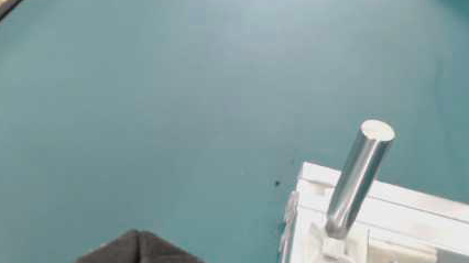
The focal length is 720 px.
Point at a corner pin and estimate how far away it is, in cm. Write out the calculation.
Location: (358, 181)
Opposite edges: (341, 172), (370, 185)
Size in the image = √((370 − 341)² + (185 − 172)²) = 32 px
True size ≈ 1.1 cm
Distance from the camera = focal length × true size / size in the image = 720 × 1.1 / 32 = 24.8 cm
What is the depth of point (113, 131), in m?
0.35
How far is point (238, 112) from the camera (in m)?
0.37
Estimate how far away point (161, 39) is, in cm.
41.1
